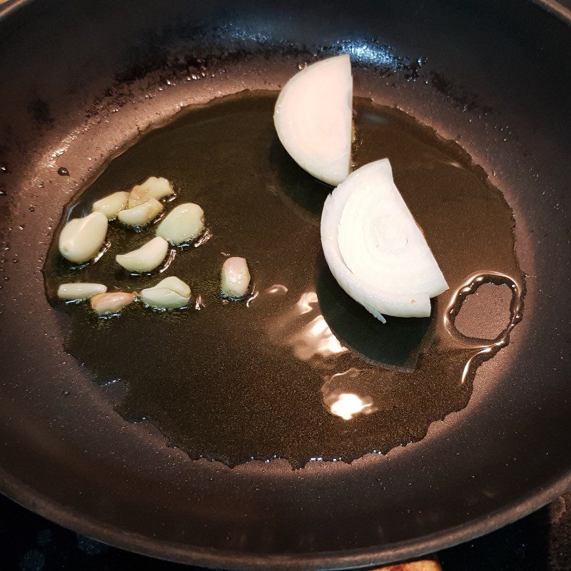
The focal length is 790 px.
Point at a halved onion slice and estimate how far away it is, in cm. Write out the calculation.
Position in the image: (378, 245)
Edges: (347, 178), (411, 315)
Size in pixels = sqrt((411 - 347)^2 + (315 - 178)^2) = 151 px
Actual size: about 6.6 cm
Depth = focal length * actual size / size in pixels = 790 * 6.6 / 151 = 34.5 cm
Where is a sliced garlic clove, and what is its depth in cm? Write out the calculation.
Position in the image: (145, 256)
Edges: (122, 265), (168, 246)
Size in pixels = sqrt((168 - 122)^2 + (265 - 246)^2) = 50 px
Actual size: about 2.2 cm
Depth = focal length * actual size / size in pixels = 790 * 2.2 / 50 = 34.8 cm
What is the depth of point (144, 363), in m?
0.334
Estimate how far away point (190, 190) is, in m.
0.380
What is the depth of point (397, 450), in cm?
32.4
